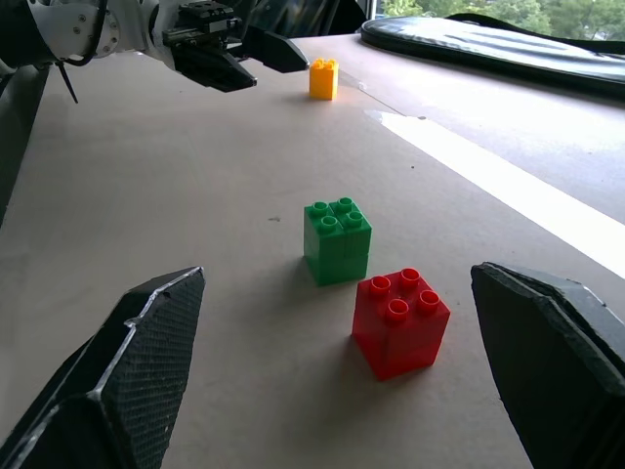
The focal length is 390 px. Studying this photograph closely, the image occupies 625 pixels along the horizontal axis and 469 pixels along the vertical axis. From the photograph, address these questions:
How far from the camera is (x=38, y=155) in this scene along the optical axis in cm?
35.4

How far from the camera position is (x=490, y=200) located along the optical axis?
29.6 cm

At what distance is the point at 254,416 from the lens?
0.161 m

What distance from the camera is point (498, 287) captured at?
0.085 m

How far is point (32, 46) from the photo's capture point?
326 mm

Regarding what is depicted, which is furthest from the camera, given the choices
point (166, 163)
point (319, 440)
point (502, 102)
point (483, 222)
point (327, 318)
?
point (502, 102)

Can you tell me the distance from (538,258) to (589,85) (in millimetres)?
363

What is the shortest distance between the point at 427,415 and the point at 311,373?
53 mm

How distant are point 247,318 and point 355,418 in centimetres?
7.5

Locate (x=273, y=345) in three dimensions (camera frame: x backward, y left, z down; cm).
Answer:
(-19.0, 1.5, 5.5)

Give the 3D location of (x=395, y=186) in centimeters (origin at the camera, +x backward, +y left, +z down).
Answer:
(-31.2, -7.3, -3.8)

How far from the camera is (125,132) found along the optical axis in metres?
0.391

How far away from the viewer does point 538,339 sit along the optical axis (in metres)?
0.070

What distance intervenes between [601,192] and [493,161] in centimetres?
8.5

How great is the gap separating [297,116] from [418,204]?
7.77 inches

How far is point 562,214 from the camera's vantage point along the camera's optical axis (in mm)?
281

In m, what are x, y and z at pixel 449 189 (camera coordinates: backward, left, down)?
(-0.308, -0.116, -0.036)

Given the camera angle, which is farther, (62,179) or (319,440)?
(62,179)

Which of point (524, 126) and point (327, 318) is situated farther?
point (524, 126)

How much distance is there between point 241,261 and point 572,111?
1.426ft

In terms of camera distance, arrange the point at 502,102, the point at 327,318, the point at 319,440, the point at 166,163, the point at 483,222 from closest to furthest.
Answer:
the point at 319,440
the point at 327,318
the point at 483,222
the point at 166,163
the point at 502,102

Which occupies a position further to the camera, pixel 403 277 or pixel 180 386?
pixel 403 277

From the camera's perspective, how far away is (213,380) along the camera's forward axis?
17.5 cm
